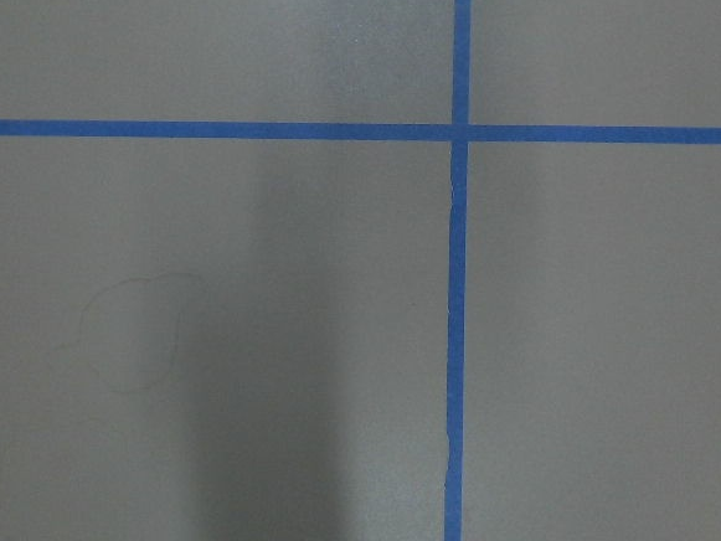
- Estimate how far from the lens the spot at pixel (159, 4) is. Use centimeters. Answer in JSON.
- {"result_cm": 35.5}
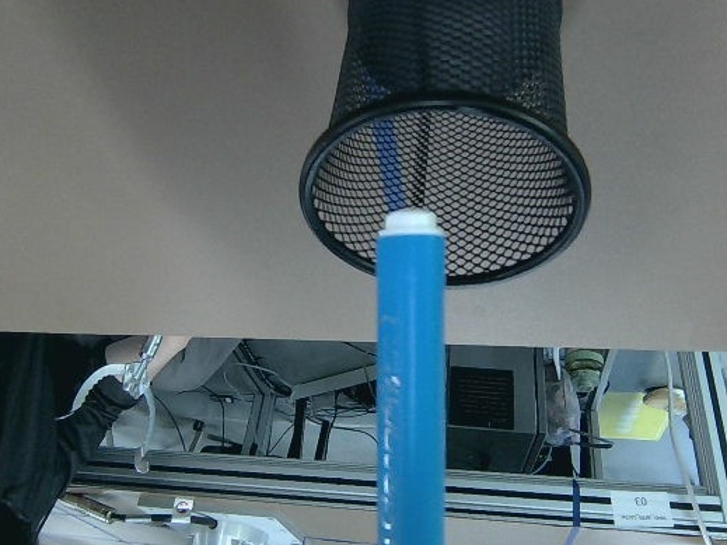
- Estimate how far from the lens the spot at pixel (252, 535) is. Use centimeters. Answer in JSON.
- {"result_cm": 116.0}
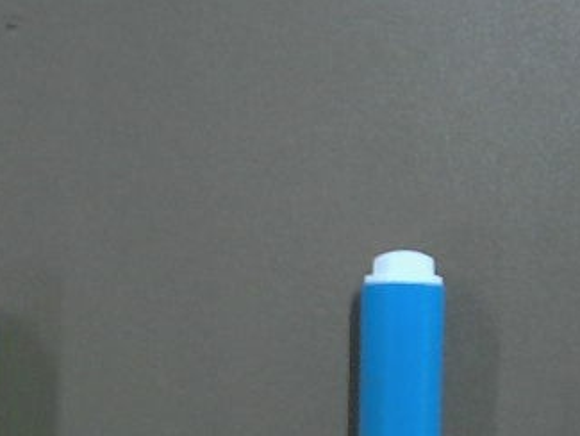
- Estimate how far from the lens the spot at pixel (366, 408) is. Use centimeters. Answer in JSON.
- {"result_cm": 15.2}
